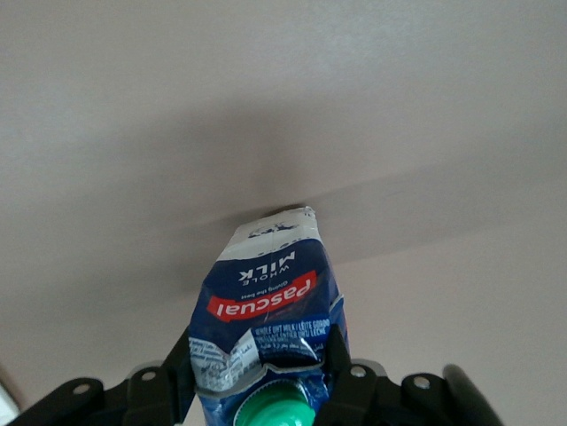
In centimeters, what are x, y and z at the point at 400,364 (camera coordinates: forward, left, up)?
(41.4, -14.0, -18.2)

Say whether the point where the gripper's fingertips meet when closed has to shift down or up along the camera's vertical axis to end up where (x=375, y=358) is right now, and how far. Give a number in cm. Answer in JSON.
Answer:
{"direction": "down", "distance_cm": 11.3}

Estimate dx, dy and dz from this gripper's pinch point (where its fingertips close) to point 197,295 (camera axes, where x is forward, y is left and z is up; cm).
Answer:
(21.8, 8.8, -3.1)

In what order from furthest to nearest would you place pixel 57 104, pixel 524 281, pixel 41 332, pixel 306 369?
pixel 41 332 → pixel 524 281 → pixel 57 104 → pixel 306 369

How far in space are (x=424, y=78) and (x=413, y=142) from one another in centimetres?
5.6

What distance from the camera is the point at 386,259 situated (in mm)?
362

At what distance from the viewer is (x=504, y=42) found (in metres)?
0.286

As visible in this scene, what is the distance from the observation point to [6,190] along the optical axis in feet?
1.118

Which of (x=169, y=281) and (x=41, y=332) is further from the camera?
(x=41, y=332)

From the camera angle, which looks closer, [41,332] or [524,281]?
[524,281]

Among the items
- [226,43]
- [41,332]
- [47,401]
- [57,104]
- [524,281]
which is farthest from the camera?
[41,332]

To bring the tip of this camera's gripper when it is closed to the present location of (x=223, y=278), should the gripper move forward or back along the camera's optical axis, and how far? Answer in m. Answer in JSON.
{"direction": "forward", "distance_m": 0.038}

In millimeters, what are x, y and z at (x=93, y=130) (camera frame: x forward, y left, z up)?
(318, 180, 78)

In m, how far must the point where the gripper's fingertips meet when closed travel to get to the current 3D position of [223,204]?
0.199

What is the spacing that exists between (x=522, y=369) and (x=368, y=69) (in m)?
0.400

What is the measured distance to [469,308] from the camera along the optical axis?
38.3 cm

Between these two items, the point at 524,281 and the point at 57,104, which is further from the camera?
the point at 524,281

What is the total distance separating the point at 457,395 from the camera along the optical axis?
0.319 feet

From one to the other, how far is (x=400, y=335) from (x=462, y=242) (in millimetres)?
131

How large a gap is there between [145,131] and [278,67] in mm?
136

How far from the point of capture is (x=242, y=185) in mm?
335

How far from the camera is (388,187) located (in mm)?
334

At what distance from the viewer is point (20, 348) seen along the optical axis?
41.4 cm

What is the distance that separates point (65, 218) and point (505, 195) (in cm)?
44.5

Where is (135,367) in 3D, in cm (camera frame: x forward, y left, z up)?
(42.2, 18.7, -19.0)

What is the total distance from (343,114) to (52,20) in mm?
259

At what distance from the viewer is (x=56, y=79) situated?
0.992 feet
